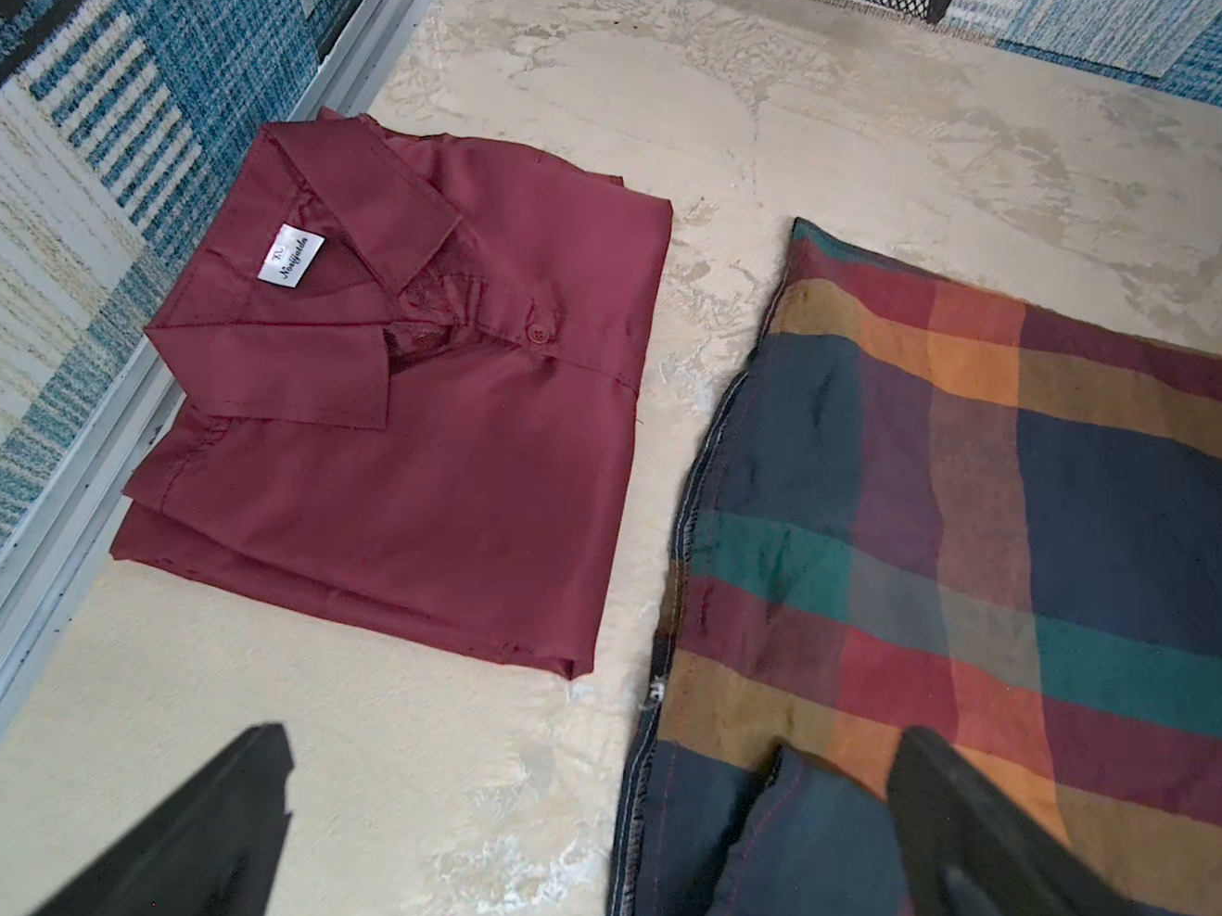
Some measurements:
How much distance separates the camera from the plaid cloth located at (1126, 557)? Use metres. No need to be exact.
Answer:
~0.32 m
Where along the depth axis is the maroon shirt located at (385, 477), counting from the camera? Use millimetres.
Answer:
~295 mm
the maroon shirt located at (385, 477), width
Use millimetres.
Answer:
~242 mm
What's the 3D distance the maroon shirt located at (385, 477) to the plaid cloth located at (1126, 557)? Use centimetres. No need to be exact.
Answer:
~38 cm
